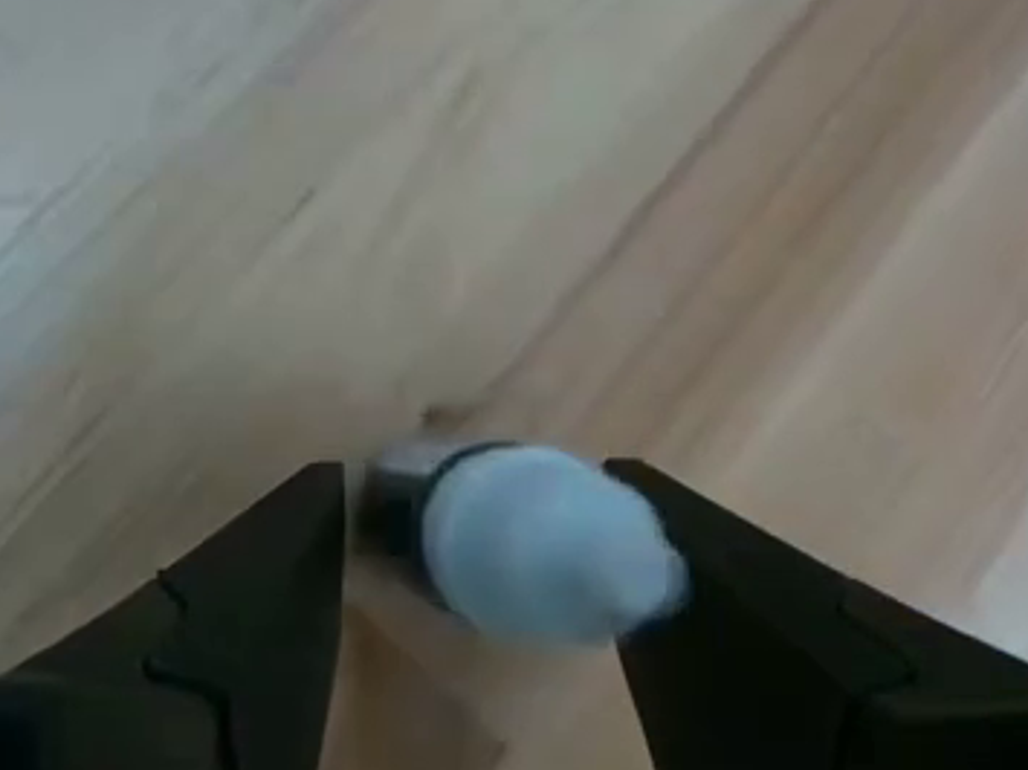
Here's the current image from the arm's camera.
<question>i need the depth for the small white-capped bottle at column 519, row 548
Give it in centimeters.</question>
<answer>The camera sees the small white-capped bottle at column 519, row 548 at a depth of 8.7 cm.</answer>
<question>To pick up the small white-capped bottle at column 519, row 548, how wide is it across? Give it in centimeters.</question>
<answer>The width of the small white-capped bottle at column 519, row 548 is 1.8 cm.</answer>
